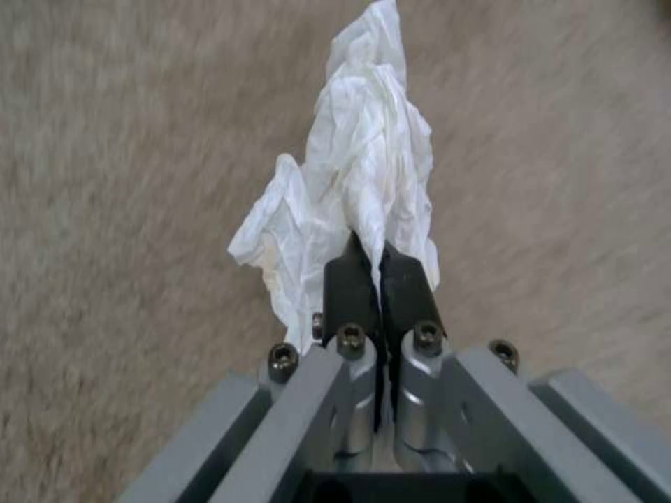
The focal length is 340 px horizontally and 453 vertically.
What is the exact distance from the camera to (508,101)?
7.51 inches

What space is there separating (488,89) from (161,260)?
182mm

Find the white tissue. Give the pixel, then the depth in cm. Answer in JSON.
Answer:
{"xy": [364, 174], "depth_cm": 12.5}

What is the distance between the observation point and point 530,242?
0.542 ft

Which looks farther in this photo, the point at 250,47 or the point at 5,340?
the point at 250,47

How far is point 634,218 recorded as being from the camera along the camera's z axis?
0.177m

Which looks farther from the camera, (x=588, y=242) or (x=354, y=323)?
(x=588, y=242)

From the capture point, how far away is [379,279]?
114mm

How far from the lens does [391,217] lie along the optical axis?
13.2 cm

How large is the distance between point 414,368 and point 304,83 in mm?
131

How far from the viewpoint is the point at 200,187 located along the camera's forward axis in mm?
154

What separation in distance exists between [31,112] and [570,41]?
296 millimetres

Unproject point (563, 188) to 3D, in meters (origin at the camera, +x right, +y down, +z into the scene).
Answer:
(0.119, -0.024, 0.177)

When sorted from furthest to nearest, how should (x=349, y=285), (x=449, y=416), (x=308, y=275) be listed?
(x=308, y=275), (x=349, y=285), (x=449, y=416)

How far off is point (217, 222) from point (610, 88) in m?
0.233

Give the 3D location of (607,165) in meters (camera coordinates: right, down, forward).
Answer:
(0.149, -0.034, 0.186)

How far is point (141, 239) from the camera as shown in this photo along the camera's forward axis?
14.4 cm

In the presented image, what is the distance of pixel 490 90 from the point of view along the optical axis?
192 millimetres
